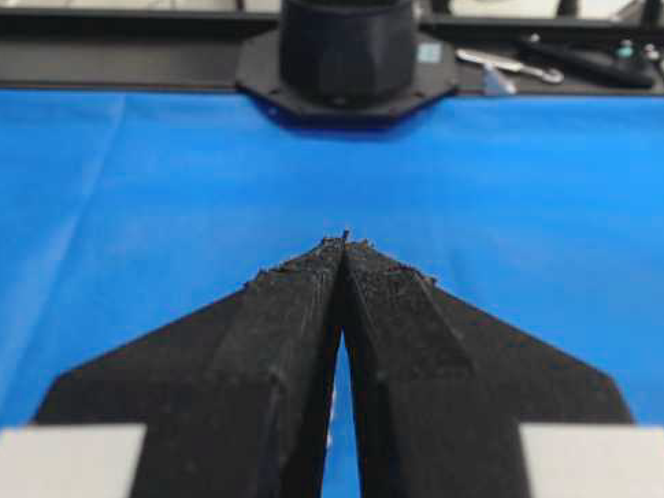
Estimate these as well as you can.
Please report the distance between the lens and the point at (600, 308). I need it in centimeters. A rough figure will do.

Approx. 12 centimetres

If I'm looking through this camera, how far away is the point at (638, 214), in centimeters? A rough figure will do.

Approx. 65 centimetres

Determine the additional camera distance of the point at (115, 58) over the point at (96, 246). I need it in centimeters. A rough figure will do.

Approx. 26 centimetres

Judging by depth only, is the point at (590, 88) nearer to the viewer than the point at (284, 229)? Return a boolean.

False

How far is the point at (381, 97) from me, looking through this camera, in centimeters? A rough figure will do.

Approx. 77 centimetres

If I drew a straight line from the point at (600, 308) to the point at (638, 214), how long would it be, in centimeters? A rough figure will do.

Approx. 56 centimetres

